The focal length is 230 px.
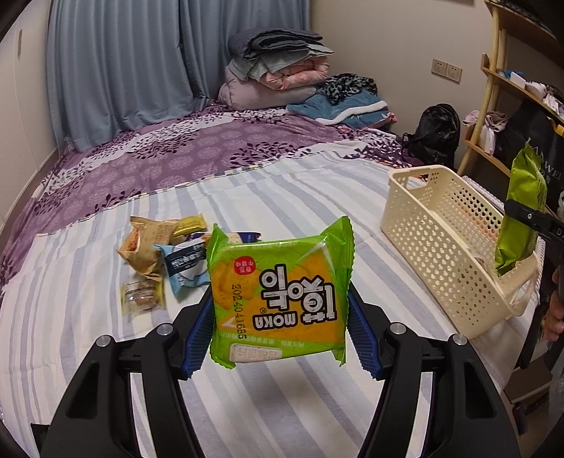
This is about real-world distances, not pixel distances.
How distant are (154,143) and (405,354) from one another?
1110mm

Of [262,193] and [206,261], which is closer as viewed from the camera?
[206,261]

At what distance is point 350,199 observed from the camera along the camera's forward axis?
446mm

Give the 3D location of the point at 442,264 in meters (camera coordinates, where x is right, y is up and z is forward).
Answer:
(0.218, -0.048, 0.246)

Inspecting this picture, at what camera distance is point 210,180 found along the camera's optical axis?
2.111ft

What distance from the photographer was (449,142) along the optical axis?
704 millimetres

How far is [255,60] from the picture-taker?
3.295ft

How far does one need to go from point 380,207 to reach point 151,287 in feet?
1.402

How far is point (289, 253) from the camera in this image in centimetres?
9.8

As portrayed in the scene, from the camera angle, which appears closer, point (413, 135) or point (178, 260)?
point (178, 260)

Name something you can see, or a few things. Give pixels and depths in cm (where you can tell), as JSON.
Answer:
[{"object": "flat green-and-orange snack packet", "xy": [277, 295], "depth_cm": 9.6}, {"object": "bed", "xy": [81, 317]}, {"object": "basket", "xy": [443, 241], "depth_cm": 23.6}]

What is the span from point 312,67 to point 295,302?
1.505 metres

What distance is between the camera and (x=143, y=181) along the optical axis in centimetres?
65.0

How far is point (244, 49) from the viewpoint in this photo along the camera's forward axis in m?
0.929

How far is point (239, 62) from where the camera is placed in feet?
3.570

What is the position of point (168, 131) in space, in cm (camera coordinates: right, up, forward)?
(-60.8, 52.3, 101.2)

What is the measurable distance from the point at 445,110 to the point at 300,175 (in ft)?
2.677

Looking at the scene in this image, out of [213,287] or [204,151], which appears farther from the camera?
[204,151]
